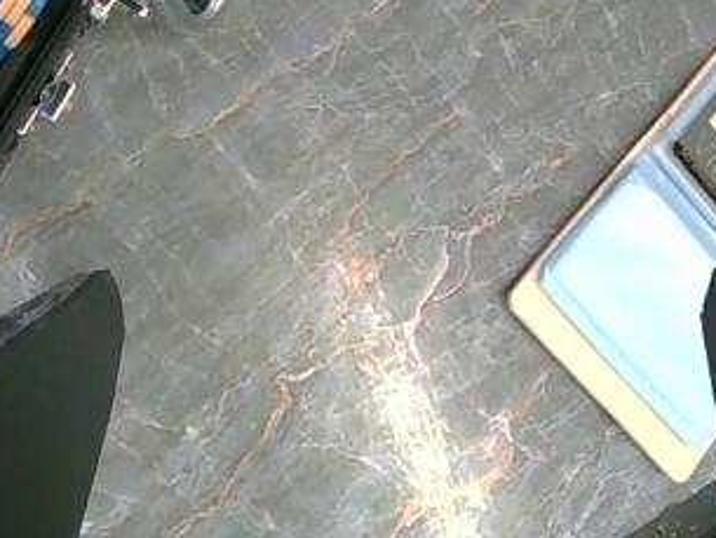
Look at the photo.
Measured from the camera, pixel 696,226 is 39.2 centimeters away.
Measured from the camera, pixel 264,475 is 35.1 centimeters away.
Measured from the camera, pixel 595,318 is 38.1 centimeters away.
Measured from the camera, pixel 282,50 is 34.9 centimeters away.
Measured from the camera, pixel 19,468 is 11.6 centimeters away.
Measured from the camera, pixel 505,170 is 37.4 centimeters away.
